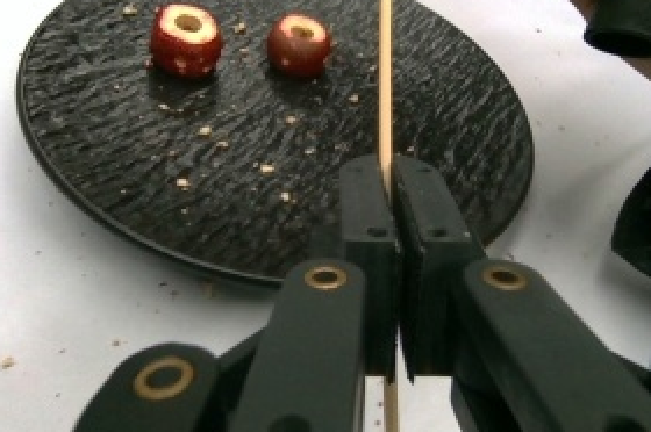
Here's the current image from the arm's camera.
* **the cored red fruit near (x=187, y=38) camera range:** 8.0 in.
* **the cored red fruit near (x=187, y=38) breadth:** 1.1 in.
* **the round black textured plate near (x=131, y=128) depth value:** 7.2 in.
